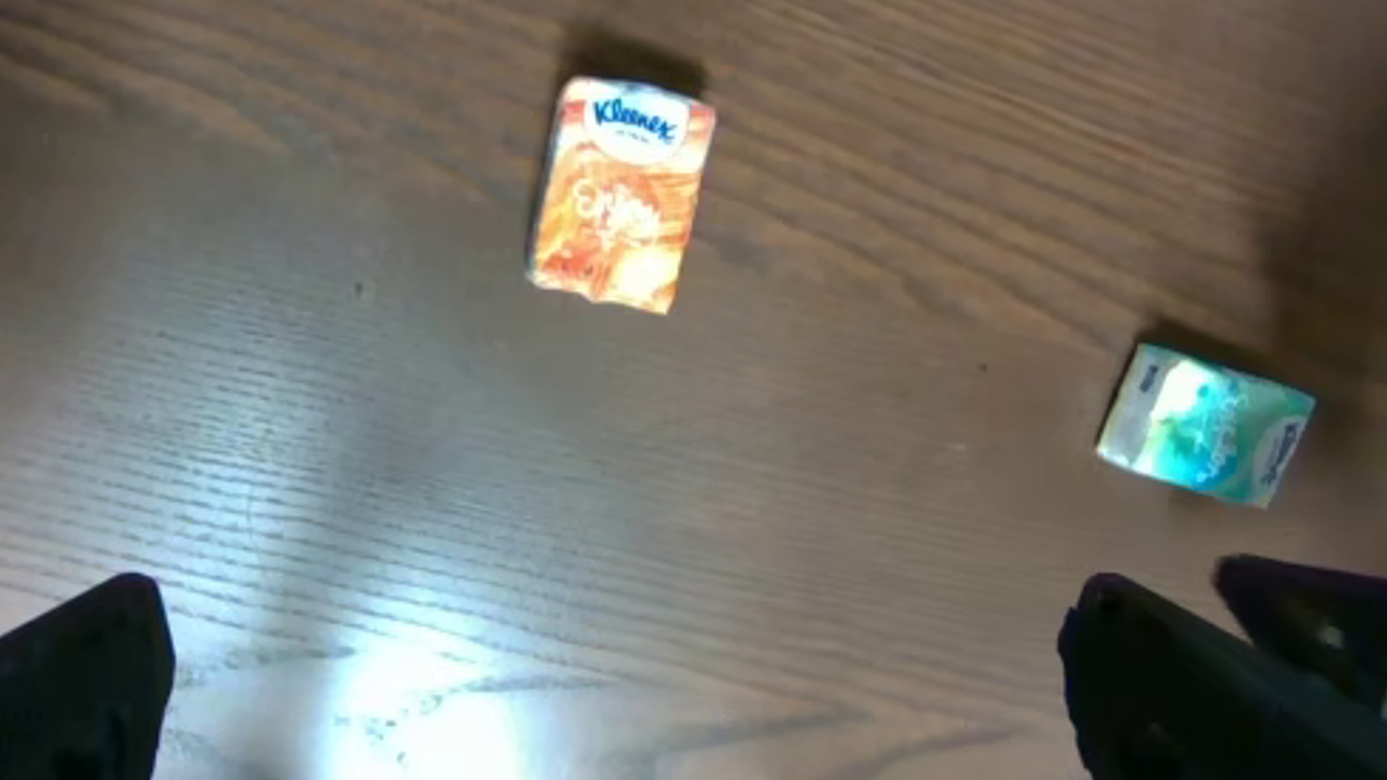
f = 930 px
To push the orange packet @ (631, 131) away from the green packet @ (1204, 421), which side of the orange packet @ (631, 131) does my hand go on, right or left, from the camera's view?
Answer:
right
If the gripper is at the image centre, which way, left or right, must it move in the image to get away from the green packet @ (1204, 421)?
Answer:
left
